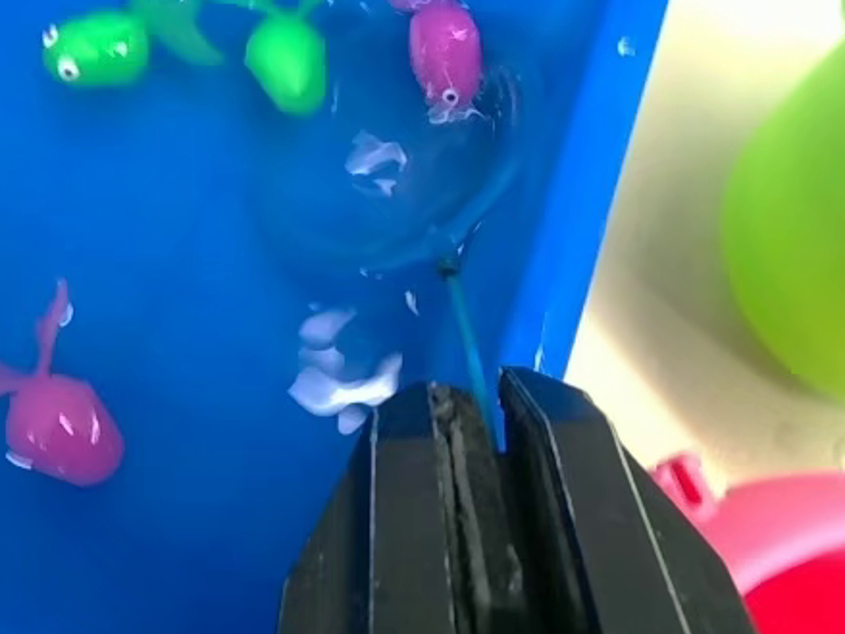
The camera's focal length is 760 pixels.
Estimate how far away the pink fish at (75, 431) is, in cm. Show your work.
Physical size ≈ 2.9 cm
Opposite edges: (17, 372), (114, 471)
Size in pixels = √((114 - 17)² + (471 - 372)²) = 139 px
Depth = focal length · physical size / size in pixels = 760 · 2.9 / 139 = 15.9 cm
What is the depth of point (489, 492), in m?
0.069
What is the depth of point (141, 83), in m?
0.175
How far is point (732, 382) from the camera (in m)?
0.195
